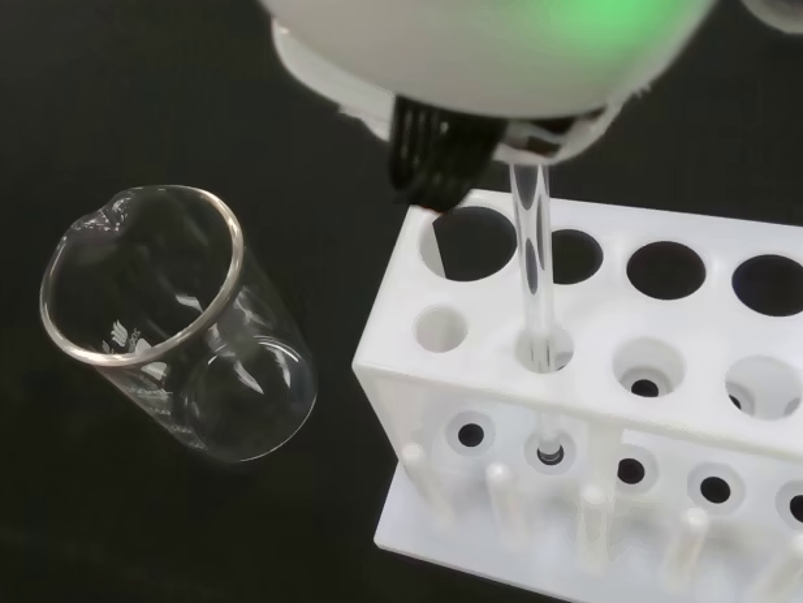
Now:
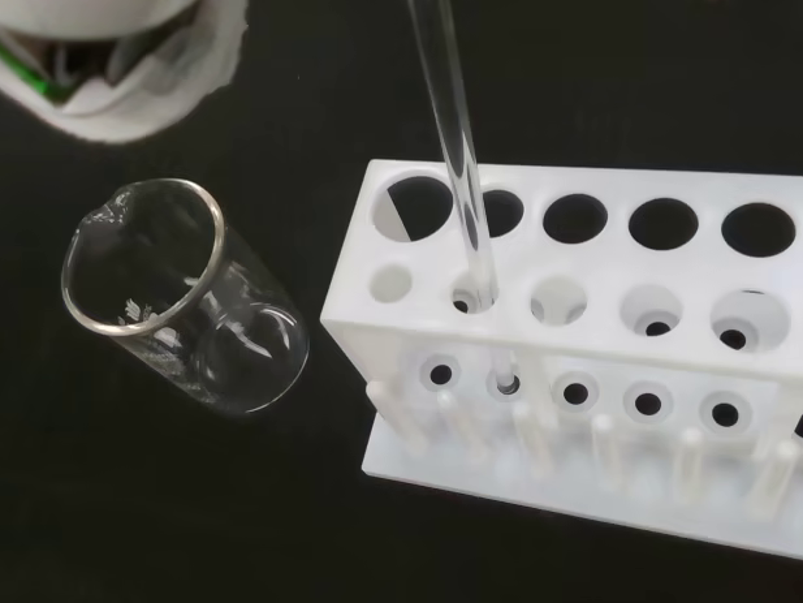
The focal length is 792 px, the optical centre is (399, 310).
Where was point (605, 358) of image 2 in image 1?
[707, 443]
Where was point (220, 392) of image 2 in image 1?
[209, 436]
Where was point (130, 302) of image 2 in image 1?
[117, 325]
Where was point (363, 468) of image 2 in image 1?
[375, 540]
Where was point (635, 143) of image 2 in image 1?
[699, 190]
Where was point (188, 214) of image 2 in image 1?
[199, 228]
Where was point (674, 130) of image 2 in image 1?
[743, 180]
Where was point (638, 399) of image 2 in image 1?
[703, 482]
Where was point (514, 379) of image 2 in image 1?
[559, 447]
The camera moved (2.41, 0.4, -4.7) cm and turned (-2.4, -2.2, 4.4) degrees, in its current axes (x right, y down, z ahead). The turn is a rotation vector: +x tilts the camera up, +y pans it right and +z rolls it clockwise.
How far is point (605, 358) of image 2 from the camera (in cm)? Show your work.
Match in image 1: (707, 443)
Lens distortion: small
Corrected for the turn = (707, 443) rotated by (2.4, 2.2, -4.4) degrees = (749, 386)
Parallax in x = 749 − 605 = 144 px
Pixels from centre = 749 − 399 = 350 px
Depth = (focal length × move right − pixels from centre × move ahead) ÷ parallax = (792 × 2.41 − 350 × (-4.7)) ÷ 144 = (1908.72 − (-1645)) ÷ 144 = 3553.72 ÷ 144 = 24.7 cm
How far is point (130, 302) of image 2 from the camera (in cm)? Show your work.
Match in image 1: (117, 325)
Lens distortion: small
Corrected for the turn = (117, 325) rotated by (2.4, 2.2, -4.4) degrees = (152, 312)
Parallax in x = 152 − 130 = 22 px
Pixels from centre = 152 − 399 = -247 px
Depth = (focal length × move right − pixels from centre × move ahead) ÷ parallax = (792 × 2.41 − (-247) × (-4.7)) ÷ 22 = (1908.72 − 1160.9) ÷ 22 = 747.82 ÷ 22 = 34.0 cm
